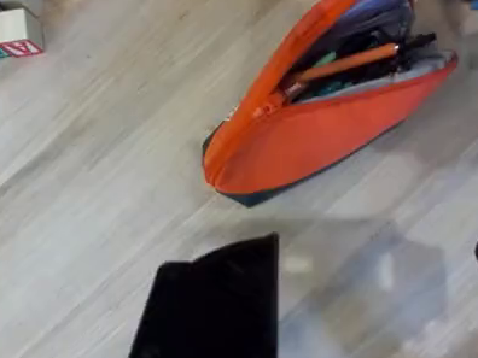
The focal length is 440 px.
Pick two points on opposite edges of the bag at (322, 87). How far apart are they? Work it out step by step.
True size ≈ 22.1 cm
Endpoints: (204, 170), (412, 25)
Size in the image = √((412 - 204)² + (170 - 25)²) = 254 px
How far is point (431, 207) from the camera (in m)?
0.411
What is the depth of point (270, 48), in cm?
42.8
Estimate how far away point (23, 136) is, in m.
0.426
